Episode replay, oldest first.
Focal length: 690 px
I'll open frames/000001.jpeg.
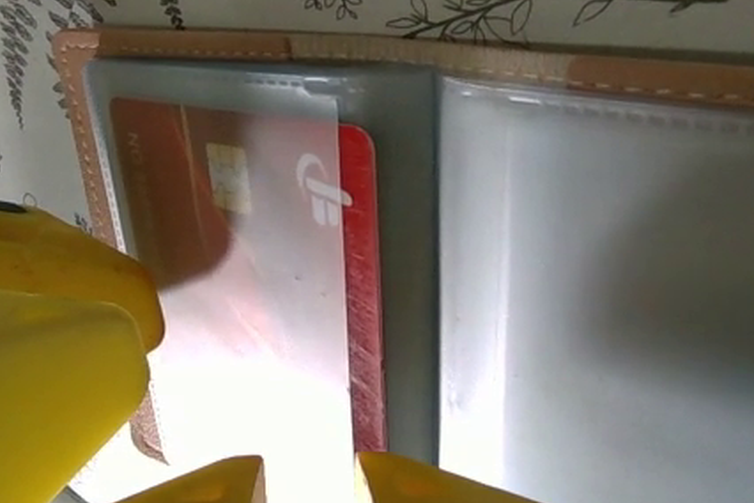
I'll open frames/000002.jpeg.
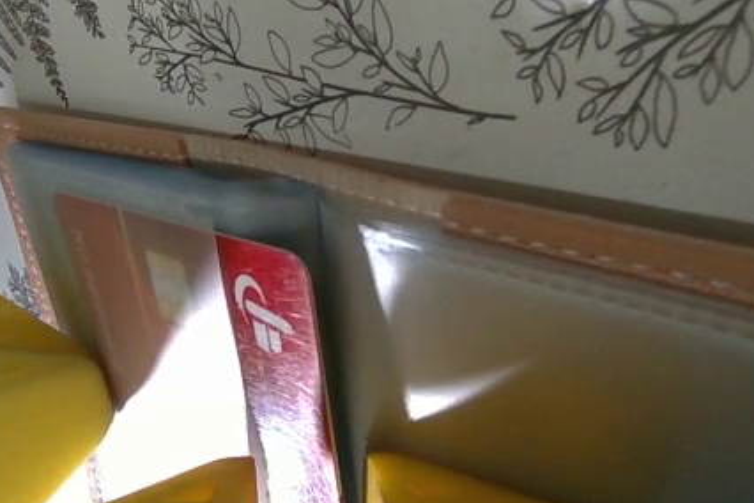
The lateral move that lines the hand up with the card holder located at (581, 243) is 2.5 cm right.
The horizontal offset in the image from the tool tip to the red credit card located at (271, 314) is 0.5 cm left.
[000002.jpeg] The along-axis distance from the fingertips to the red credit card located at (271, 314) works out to 0.7 cm.
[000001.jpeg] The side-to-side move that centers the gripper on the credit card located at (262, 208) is 0.7 cm left.
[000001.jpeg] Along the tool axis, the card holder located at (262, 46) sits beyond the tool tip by 4.3 cm.
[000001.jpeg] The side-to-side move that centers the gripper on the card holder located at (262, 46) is 0.7 cm left.
